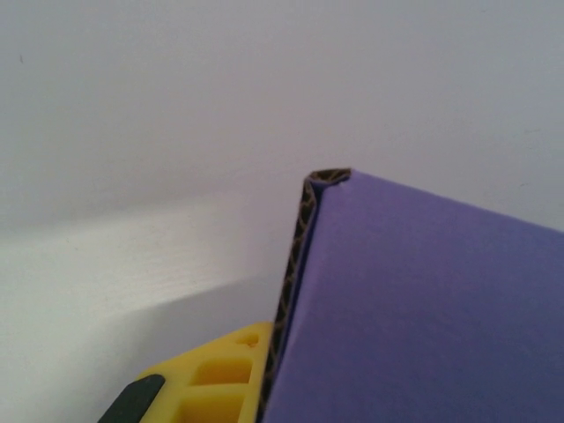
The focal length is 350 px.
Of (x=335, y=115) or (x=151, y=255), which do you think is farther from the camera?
(x=335, y=115)

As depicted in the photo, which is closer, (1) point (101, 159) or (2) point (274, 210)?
(1) point (101, 159)

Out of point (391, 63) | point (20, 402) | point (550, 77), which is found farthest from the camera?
point (550, 77)

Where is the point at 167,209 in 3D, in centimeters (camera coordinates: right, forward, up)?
(-4.9, 15.1, 0.1)

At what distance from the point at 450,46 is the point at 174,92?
0.153 m

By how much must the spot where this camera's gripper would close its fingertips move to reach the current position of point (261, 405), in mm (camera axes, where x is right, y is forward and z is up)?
(-5, -38, 3)

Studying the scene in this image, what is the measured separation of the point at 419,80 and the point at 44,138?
18.1 cm

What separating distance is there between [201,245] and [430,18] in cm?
17.0

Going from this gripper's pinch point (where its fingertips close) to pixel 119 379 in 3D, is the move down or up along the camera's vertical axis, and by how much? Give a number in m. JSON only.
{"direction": "down", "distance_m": 0.039}

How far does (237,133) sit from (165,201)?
4.4 cm

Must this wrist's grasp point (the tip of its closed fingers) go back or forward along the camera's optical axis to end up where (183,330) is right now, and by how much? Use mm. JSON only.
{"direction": "forward", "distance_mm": 64}

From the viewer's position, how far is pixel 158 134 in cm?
14.8

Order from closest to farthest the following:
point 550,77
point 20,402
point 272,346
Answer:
point 272,346, point 20,402, point 550,77

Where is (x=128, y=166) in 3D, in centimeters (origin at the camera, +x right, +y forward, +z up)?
(-6.4, 14.5, 1.9)

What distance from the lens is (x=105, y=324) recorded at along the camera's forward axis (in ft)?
0.480

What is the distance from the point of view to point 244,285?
0.537 ft

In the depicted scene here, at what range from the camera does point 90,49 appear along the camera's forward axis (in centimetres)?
13.8

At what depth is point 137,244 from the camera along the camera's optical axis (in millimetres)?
148

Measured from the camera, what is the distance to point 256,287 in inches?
6.52

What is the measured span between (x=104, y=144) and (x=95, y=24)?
0.048m

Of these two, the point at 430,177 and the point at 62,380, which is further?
the point at 430,177

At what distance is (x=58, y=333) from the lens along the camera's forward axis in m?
0.141

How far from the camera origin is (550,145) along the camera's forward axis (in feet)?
0.716

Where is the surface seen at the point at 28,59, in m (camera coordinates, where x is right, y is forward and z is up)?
(-0.097, 0.132, 0.059)

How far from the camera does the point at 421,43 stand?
18.5cm

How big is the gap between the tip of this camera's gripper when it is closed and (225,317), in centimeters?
7.6

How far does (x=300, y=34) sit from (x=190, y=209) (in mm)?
98
